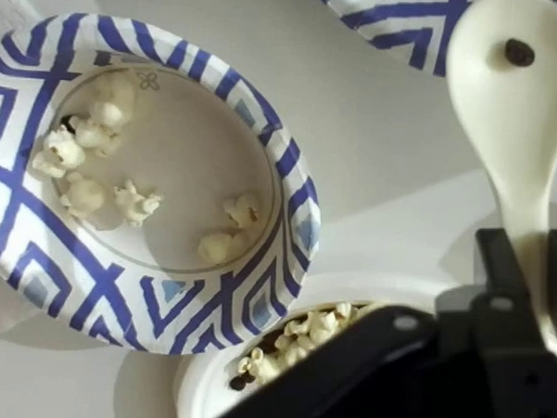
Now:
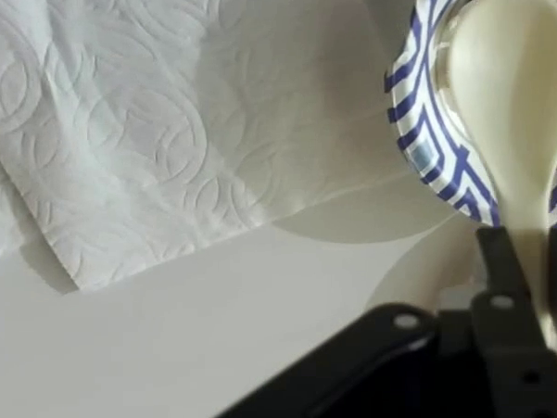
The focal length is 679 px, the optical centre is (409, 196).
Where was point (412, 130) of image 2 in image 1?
[13, 273]
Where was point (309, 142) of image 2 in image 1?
out of view
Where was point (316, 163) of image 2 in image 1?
[3, 287]
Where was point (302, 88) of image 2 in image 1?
out of view
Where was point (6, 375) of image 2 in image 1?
out of view
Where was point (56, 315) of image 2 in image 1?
out of view
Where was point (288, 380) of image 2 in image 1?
on the gripper
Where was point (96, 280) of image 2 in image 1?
out of view
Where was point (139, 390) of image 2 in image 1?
out of view
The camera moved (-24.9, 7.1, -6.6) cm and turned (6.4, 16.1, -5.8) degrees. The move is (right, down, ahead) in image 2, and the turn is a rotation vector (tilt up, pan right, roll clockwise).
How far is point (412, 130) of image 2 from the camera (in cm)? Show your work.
Match in image 1: (13, 273)
Lens distortion: small
Corrected for the turn = (13, 273) rotated by (-6.4, -16.1, 5.8) degrees = (-327, 318)
Shift in x = -327 - 412 = -739 px
Pixels from centre = -327 - 409 = -736 px
Depth = (focal length * move right - pixels from centre * move ahead) / shift = (679 * (-24.9) - (-736) * (-6.6)) / (-739) = (-16907.1 - 4857.6) / (-739) = -21764.7 / (-739) = 29.5 cm
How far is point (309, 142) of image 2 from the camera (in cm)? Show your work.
Match in image 1: out of view, so can't triangulate
Estimated depth ~ 32.7 cm
